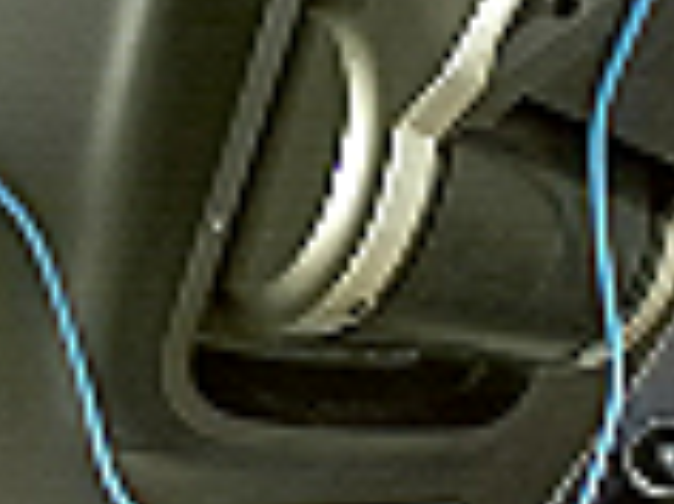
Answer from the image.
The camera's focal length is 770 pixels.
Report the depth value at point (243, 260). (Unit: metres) 0.274 m.
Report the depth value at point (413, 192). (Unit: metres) 0.241 m.
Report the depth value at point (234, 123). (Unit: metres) 0.264 m.
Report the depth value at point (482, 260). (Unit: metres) 0.267 m.
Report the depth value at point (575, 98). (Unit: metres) 0.244 m.
